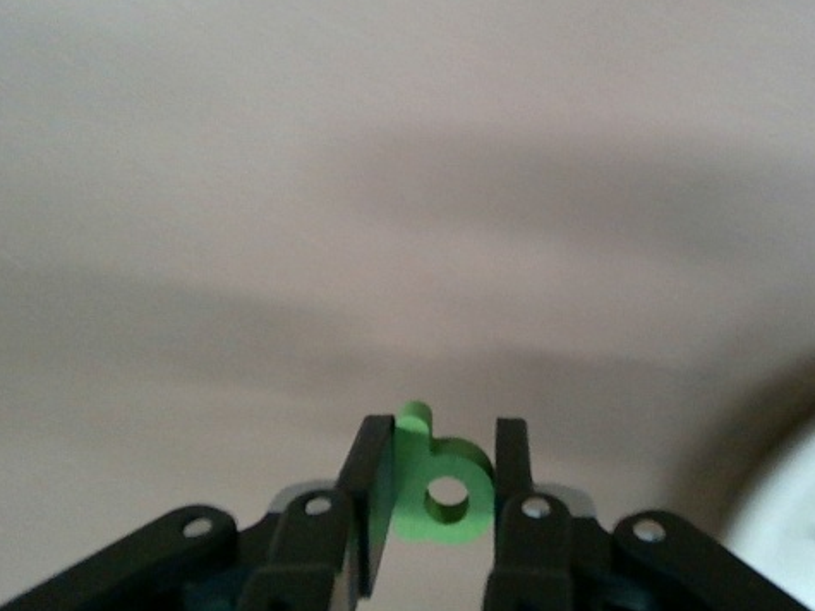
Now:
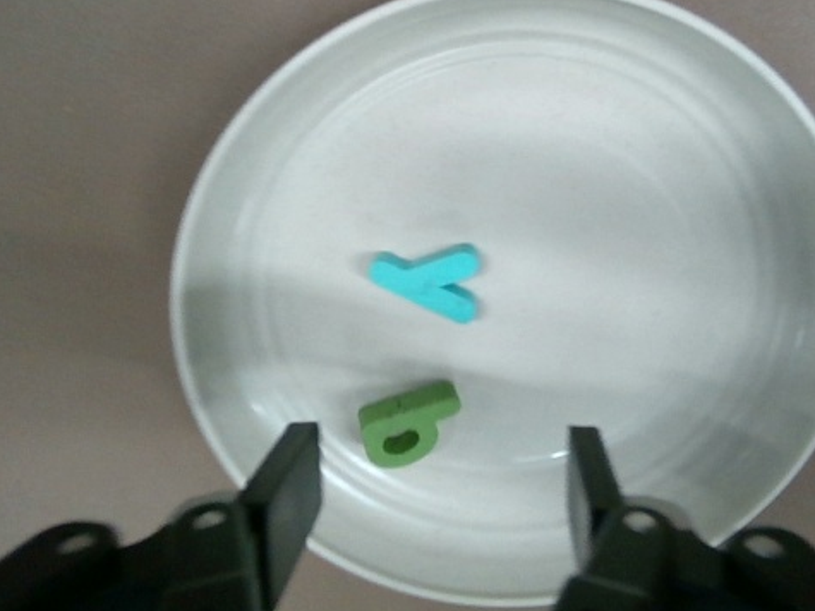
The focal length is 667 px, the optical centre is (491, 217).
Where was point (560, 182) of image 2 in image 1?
out of view
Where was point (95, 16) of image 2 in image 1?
[622, 369]
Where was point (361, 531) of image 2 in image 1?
out of view
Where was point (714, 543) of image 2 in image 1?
on the gripper
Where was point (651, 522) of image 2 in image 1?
on the gripper
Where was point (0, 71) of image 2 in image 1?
[543, 413]
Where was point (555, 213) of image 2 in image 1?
out of view
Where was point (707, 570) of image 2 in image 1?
on the gripper
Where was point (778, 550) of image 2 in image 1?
on the gripper
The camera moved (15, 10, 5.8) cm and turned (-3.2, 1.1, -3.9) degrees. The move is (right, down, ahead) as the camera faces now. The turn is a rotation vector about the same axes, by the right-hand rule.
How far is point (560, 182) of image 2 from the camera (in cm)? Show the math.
Same point in image 1: out of view, so can't triangulate
Depth ≈ 19.9 cm
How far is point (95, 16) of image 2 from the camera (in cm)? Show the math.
Same point in image 1: (622, 369)
Lens distortion: small
Without the rotation = (622, 369) rotated by (3.2, -1.1, 3.9) degrees = (598, 338)
Disparity in x = 598 - 95 = 503 px
Pixels from centre = 598 - 491 = 107 px
Depth = (focal length × move right - pixels from centre × move ahead) / disparity = (667 × 15 - 107 × 5.8) / 503 = (10005 - 620.6) / 503 = 9384.4 / 503 = 18.7 cm
